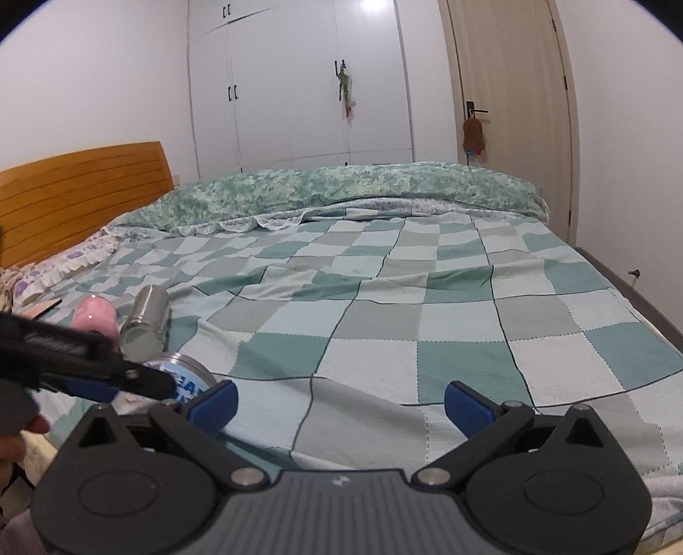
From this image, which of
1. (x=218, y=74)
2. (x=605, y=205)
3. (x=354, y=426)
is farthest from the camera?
(x=218, y=74)

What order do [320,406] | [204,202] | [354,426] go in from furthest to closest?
1. [204,202]
2. [320,406]
3. [354,426]

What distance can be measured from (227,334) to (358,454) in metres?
0.231

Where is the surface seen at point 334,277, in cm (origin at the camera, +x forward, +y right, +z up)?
(52.3, -1.7, 4.9)

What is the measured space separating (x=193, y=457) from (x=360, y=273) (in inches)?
19.61

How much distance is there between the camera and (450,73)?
154.2 centimetres

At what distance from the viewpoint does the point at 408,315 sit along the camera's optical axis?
0.386 metres

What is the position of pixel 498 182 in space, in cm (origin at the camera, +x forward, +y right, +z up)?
(90.2, 50.8, 41.2)

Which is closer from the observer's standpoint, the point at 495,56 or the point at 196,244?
the point at 196,244

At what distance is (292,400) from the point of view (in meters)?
0.266

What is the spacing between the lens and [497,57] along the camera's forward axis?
1397mm

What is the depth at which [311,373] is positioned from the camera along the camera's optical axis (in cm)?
28.0

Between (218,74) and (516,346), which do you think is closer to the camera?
(516,346)

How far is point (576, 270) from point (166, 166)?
2.319 meters

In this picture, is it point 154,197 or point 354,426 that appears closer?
point 354,426

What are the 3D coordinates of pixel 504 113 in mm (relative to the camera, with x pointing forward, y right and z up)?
(1579, 1033, 1252)

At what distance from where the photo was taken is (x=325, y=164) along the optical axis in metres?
2.026

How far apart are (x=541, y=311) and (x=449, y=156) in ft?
6.002

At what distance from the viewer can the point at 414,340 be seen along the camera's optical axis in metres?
0.336

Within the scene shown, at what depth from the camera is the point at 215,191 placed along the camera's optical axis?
1.193 meters

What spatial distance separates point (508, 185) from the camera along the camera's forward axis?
89.1 centimetres

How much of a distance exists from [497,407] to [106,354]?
16.0 cm

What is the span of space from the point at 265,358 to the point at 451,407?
231 millimetres
